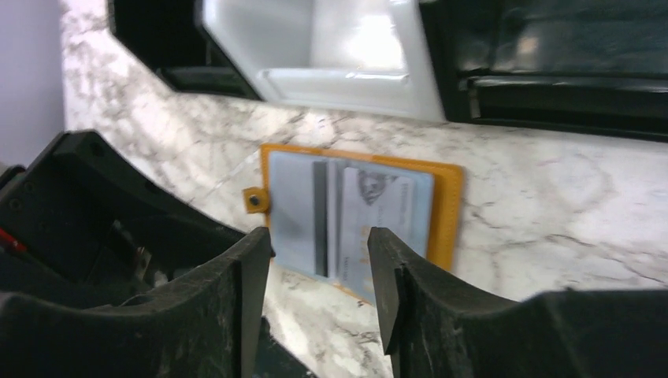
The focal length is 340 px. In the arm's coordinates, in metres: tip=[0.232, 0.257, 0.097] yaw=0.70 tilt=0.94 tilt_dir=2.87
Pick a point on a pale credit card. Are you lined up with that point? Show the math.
Pale credit card: pixel (376, 198)
Going straight down, the gripper lands at: (399, 206)
Error right in the picture ~ -0.017 m
Error up in the picture ~ 0.003 m
Picture right, in the arm's axes = (cos(yaw), sin(yaw)) = (cos(0.70), sin(0.70)) = (0.765, 0.644)
Picture up, in the arm's axes = (-sin(yaw), cos(yaw)) = (-0.644, 0.765)
Move = error right * picture right + error up * picture up = -0.017 * (0.765, 0.644) + 0.003 * (-0.644, 0.765) = (-0.015, -0.009) m
Goal = tip + move = (0.232, 0.257) + (-0.015, -0.009) = (0.217, 0.248) m
Length of the move = sqrt((-0.015)**2 + (-0.009)**2) = 0.017 m
Lined up (within 0.02 m)? 0.017 < 0.02, so yes
